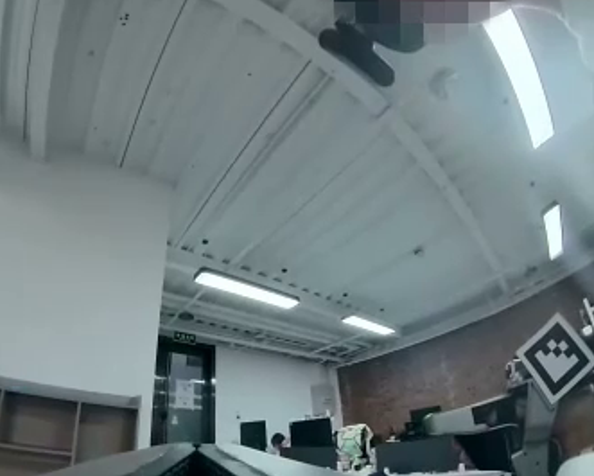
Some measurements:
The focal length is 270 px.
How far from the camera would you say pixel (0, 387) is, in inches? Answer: 17.4 inches
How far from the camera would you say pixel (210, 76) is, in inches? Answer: 56.7 inches
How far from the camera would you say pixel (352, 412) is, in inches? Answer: 189.4 inches
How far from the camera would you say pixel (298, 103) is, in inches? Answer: 67.3 inches
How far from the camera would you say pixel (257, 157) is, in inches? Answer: 75.7 inches
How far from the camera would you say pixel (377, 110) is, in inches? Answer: 63.0 inches
